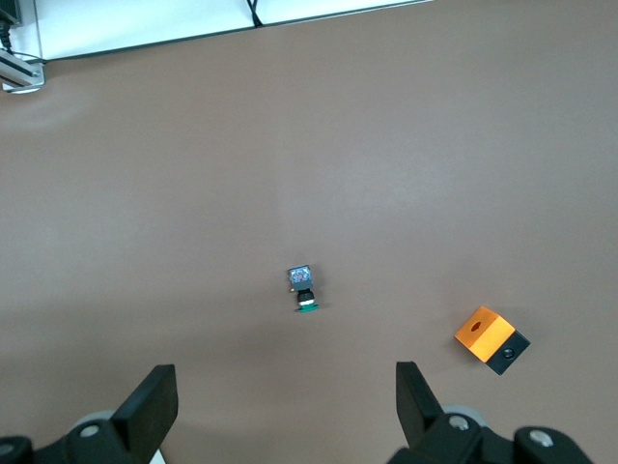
The z-distance from the camera to the orange square block at column 491, row 338 is 57.4 cm.
Measured from the camera, the spot at pixel column 214, row 445 is 68.6 cm away.
The camera is separated from the spot at pixel column 16, row 48 by 68.5 cm.
The camera is separated from the spot at pixel column 545, row 305 by 63.7 cm.
Relative to the camera, the spot at pixel column 544, row 243 sits at a depth of 63.3 cm.
